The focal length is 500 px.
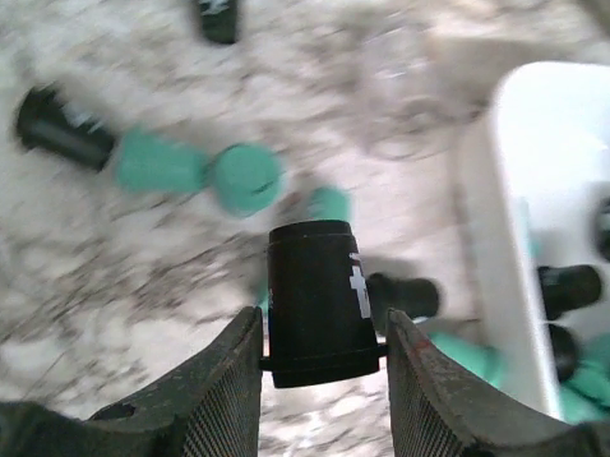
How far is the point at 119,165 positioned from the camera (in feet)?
0.836

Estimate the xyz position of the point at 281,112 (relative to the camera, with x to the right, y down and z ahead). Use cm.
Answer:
(-1.4, -7.2, 31.8)

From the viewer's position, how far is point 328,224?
14.9cm

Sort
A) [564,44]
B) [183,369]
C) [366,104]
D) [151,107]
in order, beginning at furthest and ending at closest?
[564,44] → [366,104] → [151,107] → [183,369]

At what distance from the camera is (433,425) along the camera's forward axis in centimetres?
8.2

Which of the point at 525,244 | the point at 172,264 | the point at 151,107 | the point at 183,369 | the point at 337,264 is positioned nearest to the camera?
the point at 183,369

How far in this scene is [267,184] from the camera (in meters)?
0.259

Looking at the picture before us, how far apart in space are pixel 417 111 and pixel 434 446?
0.958 feet

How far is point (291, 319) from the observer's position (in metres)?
0.135

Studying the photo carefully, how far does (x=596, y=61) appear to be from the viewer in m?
0.401

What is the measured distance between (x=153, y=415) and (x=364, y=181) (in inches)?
10.23

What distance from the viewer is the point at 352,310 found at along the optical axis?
13.7 cm

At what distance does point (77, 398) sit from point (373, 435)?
0.516 feet

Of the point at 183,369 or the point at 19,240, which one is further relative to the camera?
the point at 19,240

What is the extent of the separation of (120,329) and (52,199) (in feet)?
0.255

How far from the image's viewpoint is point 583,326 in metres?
0.326

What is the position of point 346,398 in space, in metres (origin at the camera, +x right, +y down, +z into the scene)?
(0.024, 0.097, 0.277)

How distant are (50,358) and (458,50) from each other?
1.084 ft

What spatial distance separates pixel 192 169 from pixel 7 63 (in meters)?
0.120

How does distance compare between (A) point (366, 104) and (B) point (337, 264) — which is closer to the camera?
(B) point (337, 264)

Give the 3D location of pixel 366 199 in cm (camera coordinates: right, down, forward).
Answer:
(3.9, -1.8, 31.6)

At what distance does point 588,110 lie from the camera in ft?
1.122

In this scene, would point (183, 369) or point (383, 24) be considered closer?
point (183, 369)
